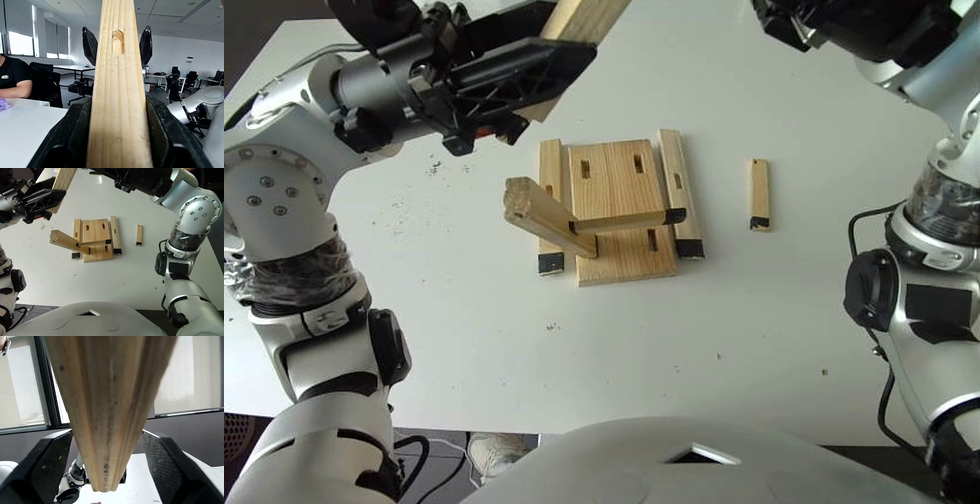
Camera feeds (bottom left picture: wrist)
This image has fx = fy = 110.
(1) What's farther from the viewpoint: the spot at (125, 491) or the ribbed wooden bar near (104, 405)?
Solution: The spot at (125, 491).
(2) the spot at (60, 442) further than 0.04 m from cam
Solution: Yes.
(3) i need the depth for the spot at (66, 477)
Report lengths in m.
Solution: 0.378 m.
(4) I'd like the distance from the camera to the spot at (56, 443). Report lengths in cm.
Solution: 7.5 cm.
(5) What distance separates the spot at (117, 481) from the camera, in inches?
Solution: 5.1 in.
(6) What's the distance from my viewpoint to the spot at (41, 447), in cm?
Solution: 6.4 cm.
